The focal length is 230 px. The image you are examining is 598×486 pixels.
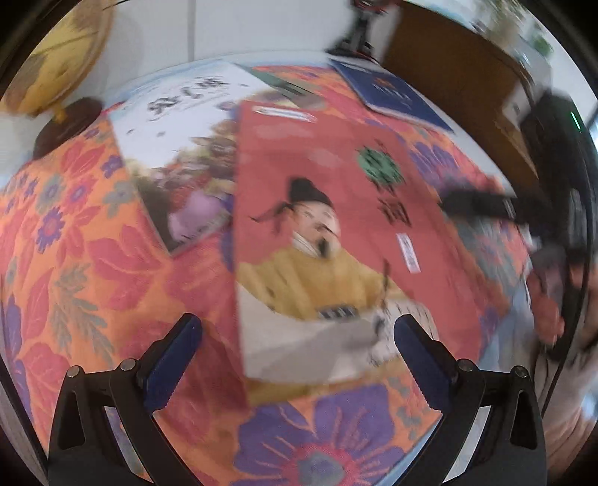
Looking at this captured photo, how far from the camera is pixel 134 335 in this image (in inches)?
3.74

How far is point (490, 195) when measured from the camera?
83 millimetres

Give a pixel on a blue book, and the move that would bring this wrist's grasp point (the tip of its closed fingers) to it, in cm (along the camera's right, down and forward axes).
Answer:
(392, 94), offset (15.6, -28.6, 15.5)

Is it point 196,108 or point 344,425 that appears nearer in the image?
point 344,425

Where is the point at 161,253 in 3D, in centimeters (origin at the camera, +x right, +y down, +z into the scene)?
(-8.0, 0.3, 11.9)

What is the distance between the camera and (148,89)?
17.7 centimetres

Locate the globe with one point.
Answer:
[52, 64]

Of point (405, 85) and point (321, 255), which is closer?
point (321, 255)

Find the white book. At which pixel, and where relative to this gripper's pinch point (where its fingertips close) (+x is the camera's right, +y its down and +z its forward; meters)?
(176, 150), offset (-0.091, -0.110, 0.015)

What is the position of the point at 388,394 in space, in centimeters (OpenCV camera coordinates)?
(5.3, 8.4, 10.6)

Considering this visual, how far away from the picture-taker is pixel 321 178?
0.158 metres

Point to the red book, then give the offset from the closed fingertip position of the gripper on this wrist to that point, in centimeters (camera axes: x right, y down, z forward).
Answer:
(336, 224), offset (2.6, -5.0, 1.3)

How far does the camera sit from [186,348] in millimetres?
89

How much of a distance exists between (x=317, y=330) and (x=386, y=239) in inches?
3.07

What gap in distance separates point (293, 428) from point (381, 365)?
0.196 ft

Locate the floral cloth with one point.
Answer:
(75, 262)

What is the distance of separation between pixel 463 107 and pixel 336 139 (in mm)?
469

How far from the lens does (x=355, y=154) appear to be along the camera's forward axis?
0.600 feet

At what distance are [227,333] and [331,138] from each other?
171 mm

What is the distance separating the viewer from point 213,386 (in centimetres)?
9.4

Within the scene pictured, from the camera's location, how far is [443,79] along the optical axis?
0.360 metres

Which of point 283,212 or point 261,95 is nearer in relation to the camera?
point 283,212
